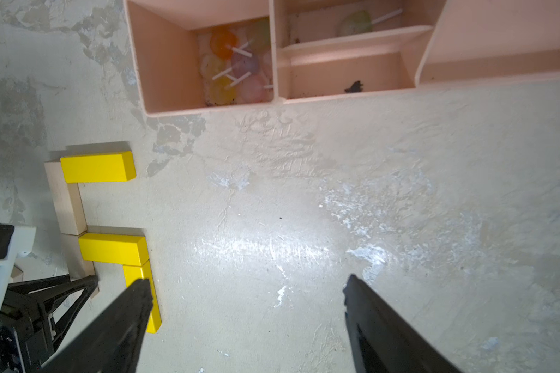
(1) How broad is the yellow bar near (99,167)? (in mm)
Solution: 30 mm
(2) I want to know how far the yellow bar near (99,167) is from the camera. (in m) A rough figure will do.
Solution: 0.27 m
